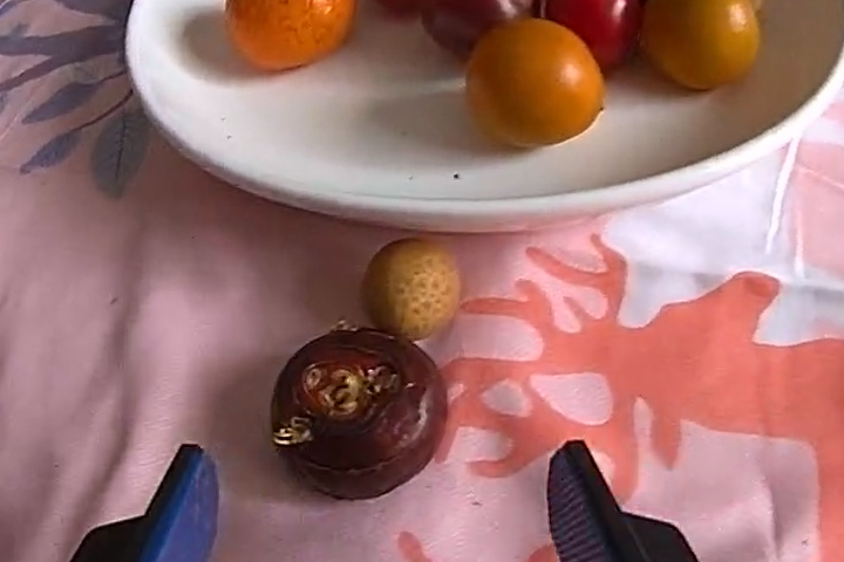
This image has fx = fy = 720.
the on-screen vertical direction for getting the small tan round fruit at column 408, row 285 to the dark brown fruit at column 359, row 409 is down
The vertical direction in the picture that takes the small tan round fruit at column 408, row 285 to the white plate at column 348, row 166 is up.
